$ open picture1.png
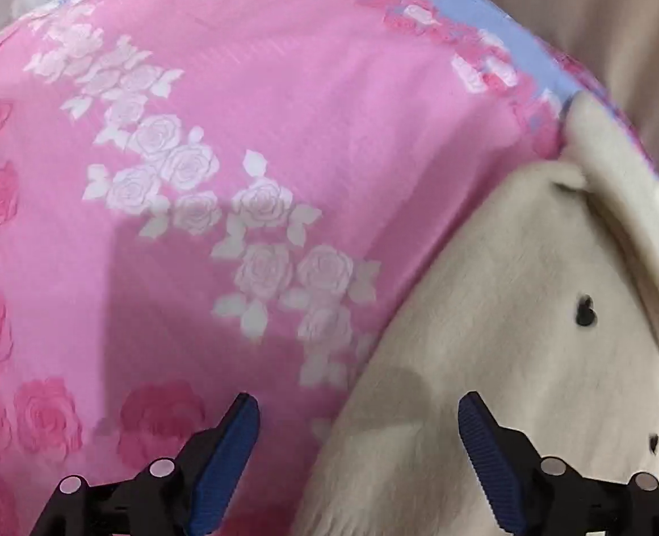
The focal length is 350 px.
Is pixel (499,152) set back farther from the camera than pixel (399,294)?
Yep

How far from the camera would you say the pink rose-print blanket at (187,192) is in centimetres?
13.5

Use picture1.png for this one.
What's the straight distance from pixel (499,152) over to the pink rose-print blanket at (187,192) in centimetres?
18.8

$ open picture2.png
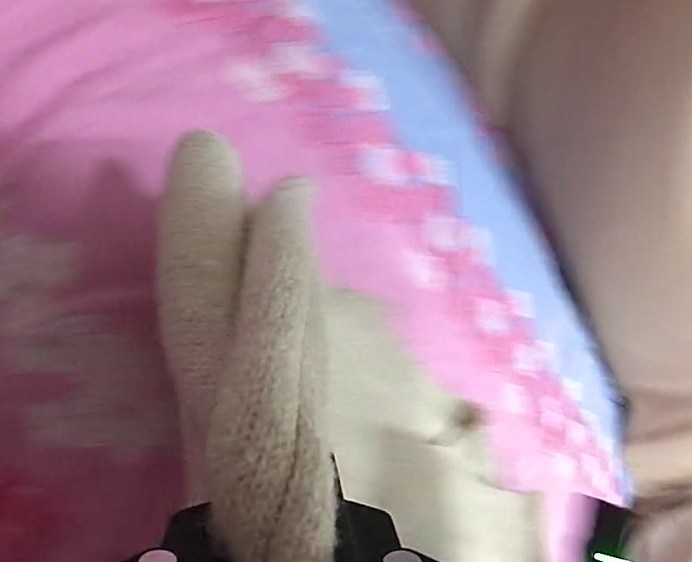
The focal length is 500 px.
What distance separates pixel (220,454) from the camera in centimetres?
8.8

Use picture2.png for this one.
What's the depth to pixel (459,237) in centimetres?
44.5

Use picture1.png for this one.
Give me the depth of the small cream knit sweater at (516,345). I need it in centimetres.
14.4

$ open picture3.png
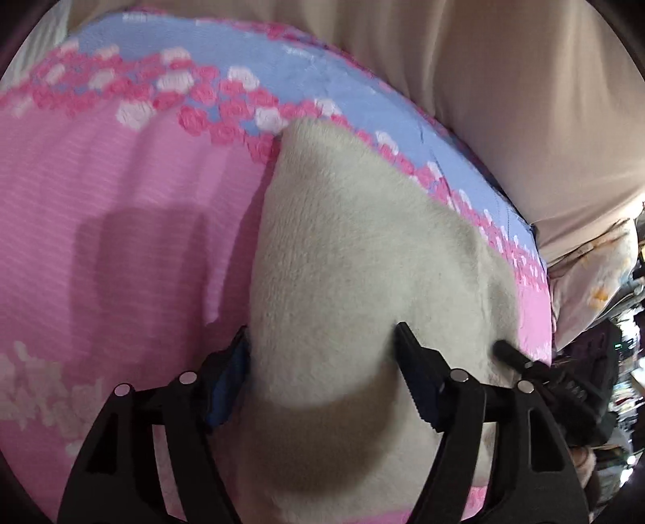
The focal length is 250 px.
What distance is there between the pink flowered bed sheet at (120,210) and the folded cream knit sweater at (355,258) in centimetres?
12.9

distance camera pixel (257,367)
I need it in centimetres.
9.2

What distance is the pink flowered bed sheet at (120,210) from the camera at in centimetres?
9.9

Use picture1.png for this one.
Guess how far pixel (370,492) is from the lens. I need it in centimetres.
10.6

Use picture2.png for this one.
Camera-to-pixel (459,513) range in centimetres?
34.0

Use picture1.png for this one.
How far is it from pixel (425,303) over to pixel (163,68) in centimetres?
18.3

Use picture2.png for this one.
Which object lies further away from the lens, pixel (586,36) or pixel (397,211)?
pixel (586,36)

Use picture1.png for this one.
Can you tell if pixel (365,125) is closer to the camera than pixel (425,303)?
Nope

